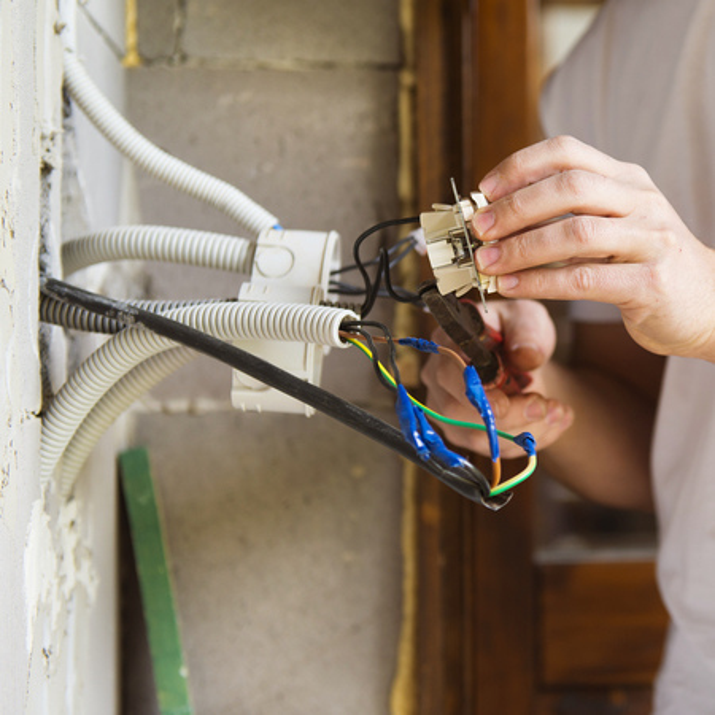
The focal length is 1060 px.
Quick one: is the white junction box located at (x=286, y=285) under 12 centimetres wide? Yes.
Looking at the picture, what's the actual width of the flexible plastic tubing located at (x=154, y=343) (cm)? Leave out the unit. 1.8
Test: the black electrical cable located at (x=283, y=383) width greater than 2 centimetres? No.
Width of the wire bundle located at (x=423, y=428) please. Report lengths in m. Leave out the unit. 0.048
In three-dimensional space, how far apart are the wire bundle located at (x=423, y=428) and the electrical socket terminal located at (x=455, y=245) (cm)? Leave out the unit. 10.8
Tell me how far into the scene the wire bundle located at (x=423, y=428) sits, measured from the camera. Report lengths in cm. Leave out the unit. 53.0
